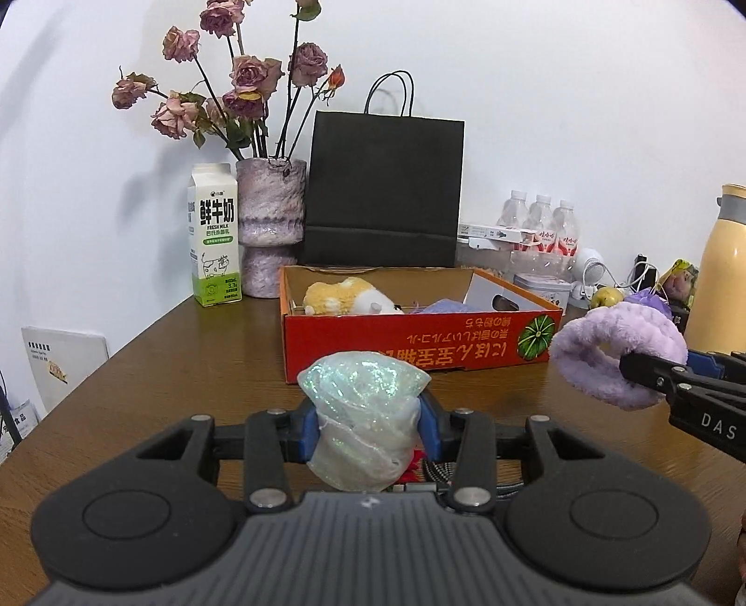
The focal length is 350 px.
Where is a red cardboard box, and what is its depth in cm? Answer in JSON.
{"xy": [420, 338], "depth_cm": 33.6}
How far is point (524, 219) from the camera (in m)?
0.643
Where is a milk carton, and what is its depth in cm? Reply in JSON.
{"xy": [215, 254], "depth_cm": 50.9}
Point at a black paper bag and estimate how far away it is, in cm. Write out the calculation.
Location: (385, 191)
Endpoints: (306, 187), (460, 197)
Size in the image = sqrt((460 - 306)^2 + (197 - 187)^2) = 154 px
Physical size ≈ 25.1 cm
Depth = focal length * physical size / size in the image = 350 * 25.1 / 154 = 57.0 cm
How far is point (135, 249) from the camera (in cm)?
64.7
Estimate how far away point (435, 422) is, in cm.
11.0
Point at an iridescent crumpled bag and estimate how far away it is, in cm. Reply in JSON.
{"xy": [364, 420], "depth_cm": 12.4}
